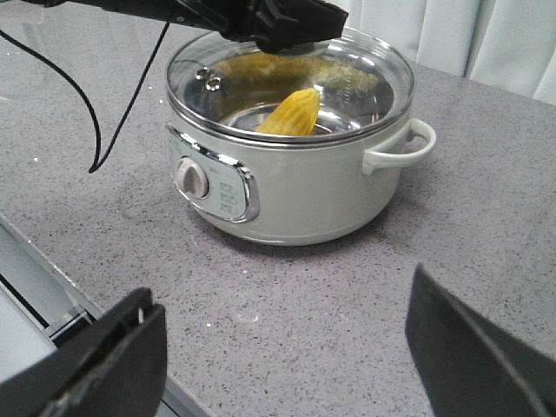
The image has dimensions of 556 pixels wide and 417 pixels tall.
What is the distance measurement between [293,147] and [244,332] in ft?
0.531

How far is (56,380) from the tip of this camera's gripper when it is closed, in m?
0.059

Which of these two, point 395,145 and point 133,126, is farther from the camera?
point 133,126

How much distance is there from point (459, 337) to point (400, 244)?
36.3 cm

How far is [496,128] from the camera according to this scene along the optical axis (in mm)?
597

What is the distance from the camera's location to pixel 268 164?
0.344m

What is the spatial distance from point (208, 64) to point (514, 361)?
44.4cm

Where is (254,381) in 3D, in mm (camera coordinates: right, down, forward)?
(-16, 142, 334)

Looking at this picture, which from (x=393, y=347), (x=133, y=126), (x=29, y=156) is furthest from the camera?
(x=133, y=126)

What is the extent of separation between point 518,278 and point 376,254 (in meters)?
0.131

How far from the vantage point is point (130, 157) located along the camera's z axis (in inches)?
21.55

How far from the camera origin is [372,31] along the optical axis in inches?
30.07

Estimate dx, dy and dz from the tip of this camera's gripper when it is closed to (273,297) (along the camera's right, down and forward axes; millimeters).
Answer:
(-5, 58, 274)

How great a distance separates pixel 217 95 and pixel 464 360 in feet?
1.450

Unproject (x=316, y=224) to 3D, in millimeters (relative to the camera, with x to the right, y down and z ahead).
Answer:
(37, 24, 387)

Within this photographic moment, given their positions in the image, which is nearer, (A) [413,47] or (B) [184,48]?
(B) [184,48]

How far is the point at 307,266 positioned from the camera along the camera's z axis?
416 mm

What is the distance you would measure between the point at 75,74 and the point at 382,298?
0.618 meters

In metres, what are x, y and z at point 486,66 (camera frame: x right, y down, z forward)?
(0.330, -0.207, 0.676)

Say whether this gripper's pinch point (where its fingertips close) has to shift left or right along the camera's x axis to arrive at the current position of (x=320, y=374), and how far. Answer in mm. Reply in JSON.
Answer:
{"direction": "right", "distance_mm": 32}

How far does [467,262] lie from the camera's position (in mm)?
420

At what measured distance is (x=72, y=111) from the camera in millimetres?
629

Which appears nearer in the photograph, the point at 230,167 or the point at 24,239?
the point at 230,167

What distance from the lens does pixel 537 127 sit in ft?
1.963

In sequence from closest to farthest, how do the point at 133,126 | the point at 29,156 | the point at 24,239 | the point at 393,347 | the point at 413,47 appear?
1. the point at 393,347
2. the point at 24,239
3. the point at 29,156
4. the point at 133,126
5. the point at 413,47

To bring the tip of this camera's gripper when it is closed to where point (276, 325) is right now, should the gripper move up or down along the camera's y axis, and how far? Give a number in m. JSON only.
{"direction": "down", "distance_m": 0.077}

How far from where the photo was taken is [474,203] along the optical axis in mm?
483
